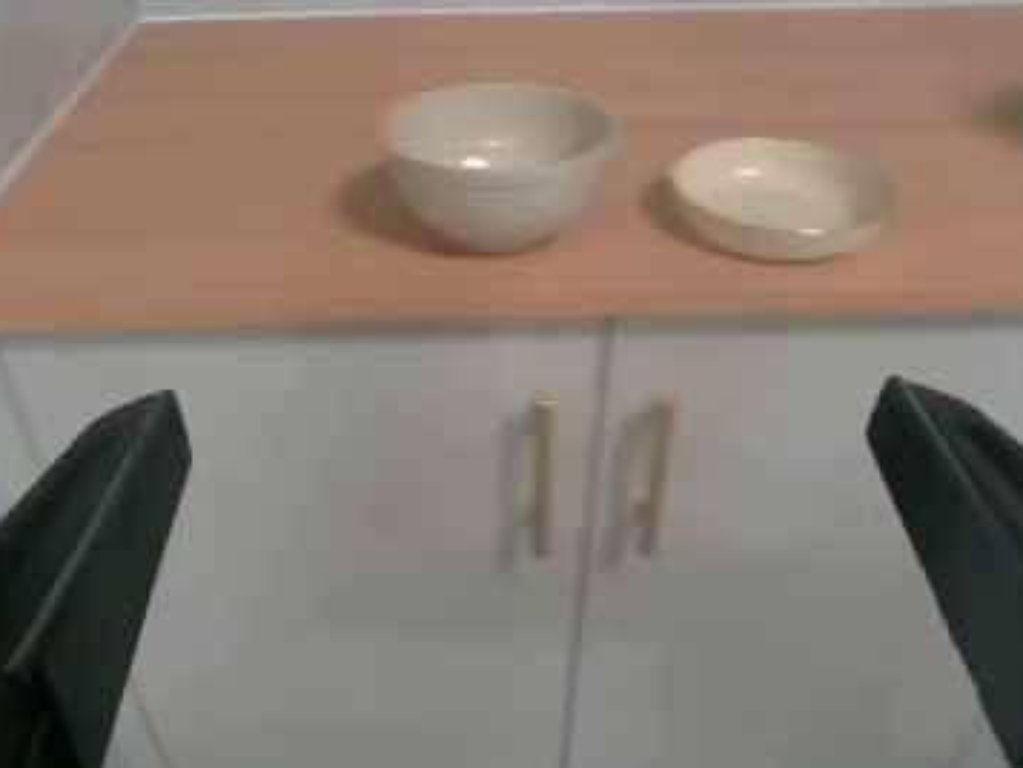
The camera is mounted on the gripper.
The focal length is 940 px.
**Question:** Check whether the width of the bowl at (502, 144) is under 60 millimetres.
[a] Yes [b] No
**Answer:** [b] No

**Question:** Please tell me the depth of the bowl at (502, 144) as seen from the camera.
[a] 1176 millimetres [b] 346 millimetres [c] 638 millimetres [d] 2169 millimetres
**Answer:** [c] 638 millimetres

